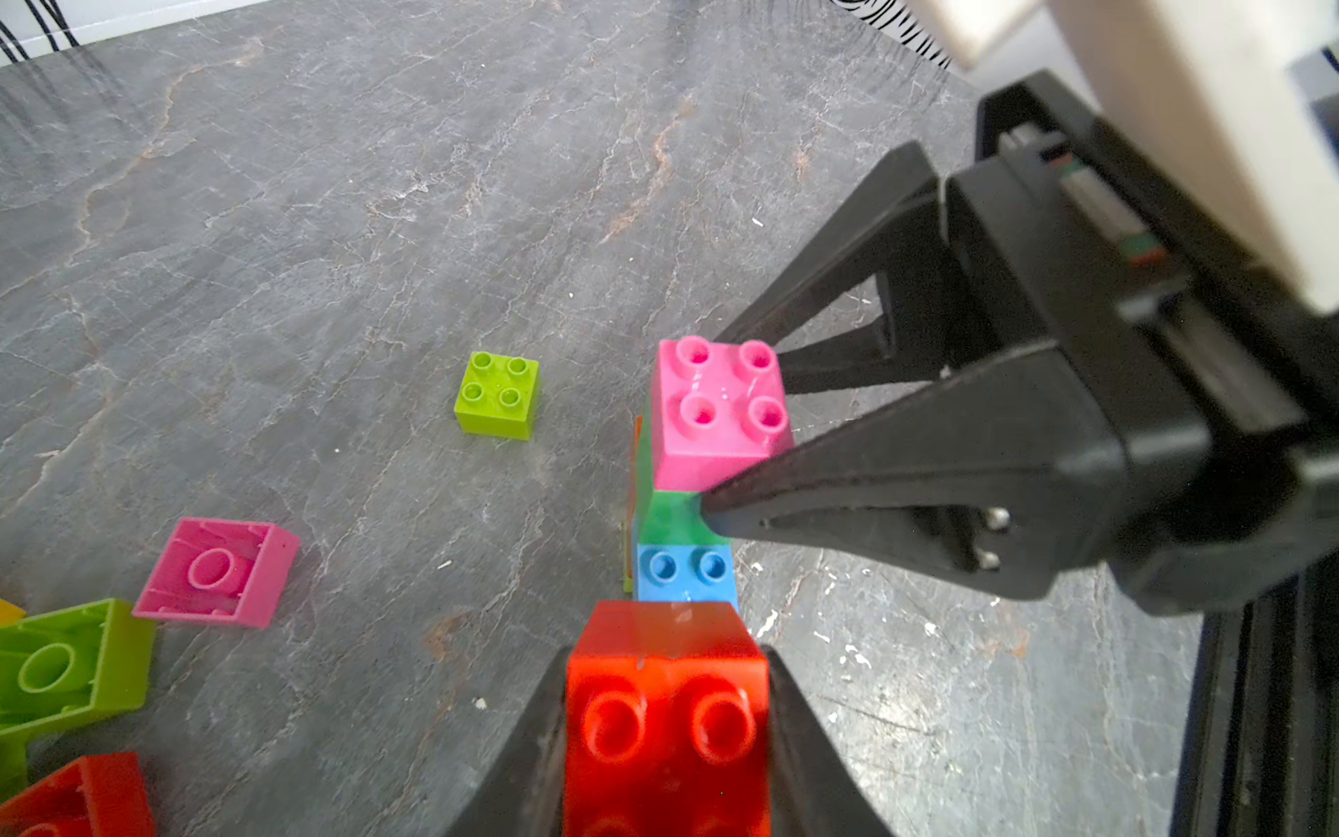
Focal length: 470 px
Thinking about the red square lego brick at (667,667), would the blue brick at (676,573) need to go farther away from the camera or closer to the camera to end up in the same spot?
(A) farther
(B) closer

(B) closer

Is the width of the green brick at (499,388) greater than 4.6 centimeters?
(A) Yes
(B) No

(B) No

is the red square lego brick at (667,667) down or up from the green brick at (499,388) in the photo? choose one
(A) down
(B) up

(A) down

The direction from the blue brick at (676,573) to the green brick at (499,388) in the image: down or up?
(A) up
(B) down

(A) up

